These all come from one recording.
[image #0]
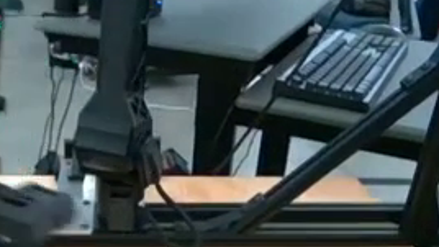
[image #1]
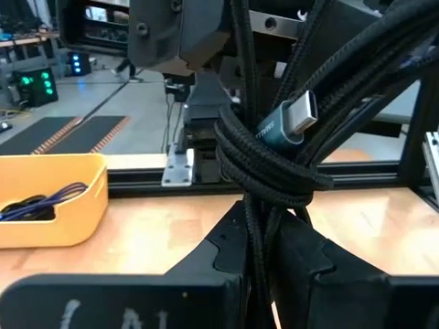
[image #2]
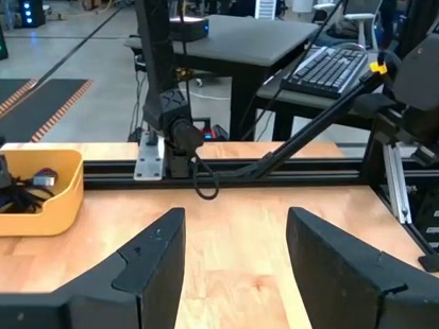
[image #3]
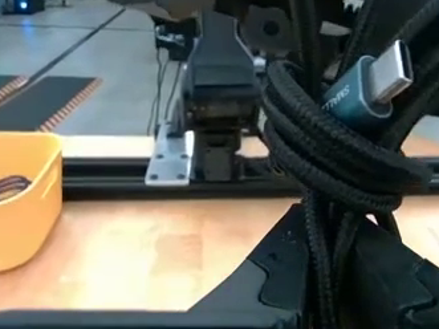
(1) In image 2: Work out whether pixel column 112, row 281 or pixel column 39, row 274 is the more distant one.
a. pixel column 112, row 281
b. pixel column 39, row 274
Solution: b
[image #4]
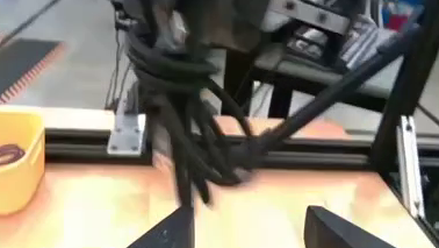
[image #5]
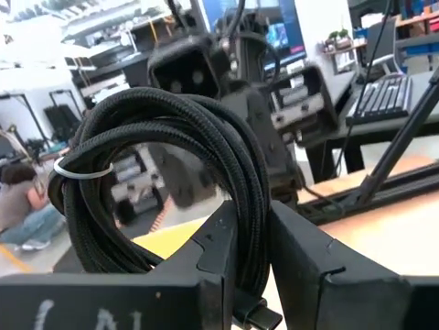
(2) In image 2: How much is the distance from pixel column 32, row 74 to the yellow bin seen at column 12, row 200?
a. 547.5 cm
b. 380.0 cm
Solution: b
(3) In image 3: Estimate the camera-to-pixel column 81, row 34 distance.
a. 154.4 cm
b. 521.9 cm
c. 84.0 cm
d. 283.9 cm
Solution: b
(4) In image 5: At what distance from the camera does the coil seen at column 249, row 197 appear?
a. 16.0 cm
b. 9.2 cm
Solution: b
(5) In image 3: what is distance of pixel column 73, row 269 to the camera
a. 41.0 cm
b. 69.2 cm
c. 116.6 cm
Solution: a
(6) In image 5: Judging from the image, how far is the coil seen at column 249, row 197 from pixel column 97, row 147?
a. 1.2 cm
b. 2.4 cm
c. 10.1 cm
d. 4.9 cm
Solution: d
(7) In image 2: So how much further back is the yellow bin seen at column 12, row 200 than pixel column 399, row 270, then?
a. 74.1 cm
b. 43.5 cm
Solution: b
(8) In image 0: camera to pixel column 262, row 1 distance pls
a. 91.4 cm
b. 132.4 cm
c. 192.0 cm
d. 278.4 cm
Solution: b
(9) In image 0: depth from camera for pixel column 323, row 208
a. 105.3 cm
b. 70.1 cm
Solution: b
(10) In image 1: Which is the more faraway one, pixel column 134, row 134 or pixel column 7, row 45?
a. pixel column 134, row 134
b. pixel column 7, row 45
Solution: b
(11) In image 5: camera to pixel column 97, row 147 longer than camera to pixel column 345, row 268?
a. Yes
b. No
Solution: a
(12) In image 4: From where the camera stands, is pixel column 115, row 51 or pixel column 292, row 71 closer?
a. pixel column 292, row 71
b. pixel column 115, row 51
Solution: a
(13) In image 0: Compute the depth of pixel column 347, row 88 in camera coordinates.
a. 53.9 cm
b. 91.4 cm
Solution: b
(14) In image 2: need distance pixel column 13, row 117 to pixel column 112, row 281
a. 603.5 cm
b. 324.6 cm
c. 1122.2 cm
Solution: b
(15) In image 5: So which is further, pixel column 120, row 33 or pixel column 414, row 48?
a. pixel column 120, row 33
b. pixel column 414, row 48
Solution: a
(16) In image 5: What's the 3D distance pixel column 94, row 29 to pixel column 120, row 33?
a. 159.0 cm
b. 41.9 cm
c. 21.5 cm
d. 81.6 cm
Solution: b
